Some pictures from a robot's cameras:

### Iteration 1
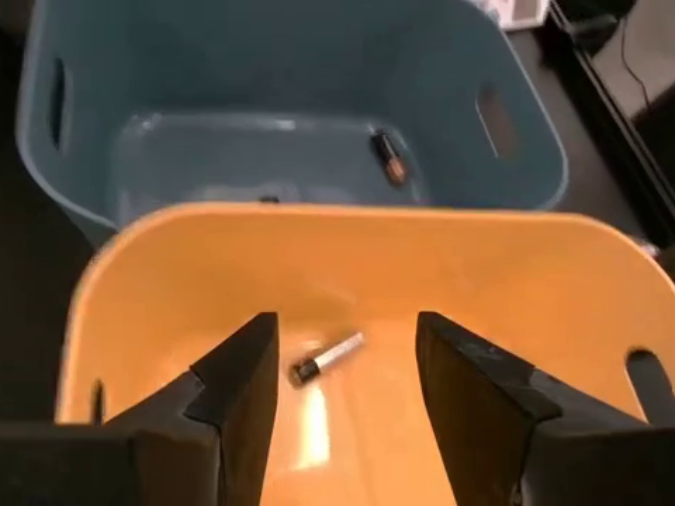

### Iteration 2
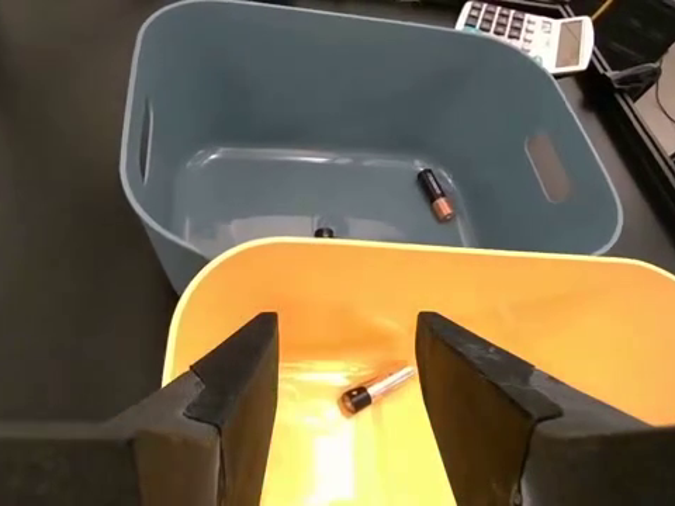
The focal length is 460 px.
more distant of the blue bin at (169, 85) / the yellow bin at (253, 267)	the blue bin
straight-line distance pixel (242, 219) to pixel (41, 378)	17.3 cm
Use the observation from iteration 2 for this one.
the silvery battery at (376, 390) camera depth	29.2 cm
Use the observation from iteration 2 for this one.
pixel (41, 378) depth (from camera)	25.6 cm
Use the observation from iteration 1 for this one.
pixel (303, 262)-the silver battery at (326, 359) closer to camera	pixel (303, 262)
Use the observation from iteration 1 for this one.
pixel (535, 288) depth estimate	28.8 cm
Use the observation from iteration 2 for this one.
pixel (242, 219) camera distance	35.1 cm
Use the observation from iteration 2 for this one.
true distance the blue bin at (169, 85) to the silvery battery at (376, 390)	24.1 cm
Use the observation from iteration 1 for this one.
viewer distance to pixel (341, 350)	28.8 cm
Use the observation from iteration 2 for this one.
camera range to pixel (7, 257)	29.6 cm
